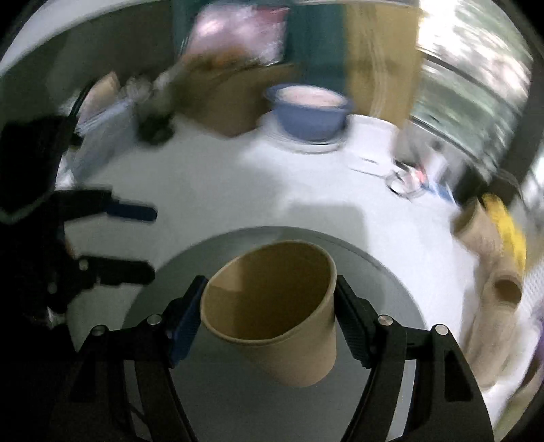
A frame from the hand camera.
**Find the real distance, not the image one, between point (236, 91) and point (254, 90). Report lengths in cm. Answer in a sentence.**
The actual distance between point (236, 91) and point (254, 90) is close to 4.3 cm.

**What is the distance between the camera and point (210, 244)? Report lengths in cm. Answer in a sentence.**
The estimated depth of point (210, 244) from the camera is 22.0 cm.

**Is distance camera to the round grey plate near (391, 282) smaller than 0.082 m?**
No.

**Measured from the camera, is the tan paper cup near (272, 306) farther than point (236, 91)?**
No.

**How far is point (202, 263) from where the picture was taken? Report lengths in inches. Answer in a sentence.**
The estimated depth of point (202, 263) from the camera is 8.1 in.

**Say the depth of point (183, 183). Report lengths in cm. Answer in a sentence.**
The distance from the camera to point (183, 183) is 28.9 cm.

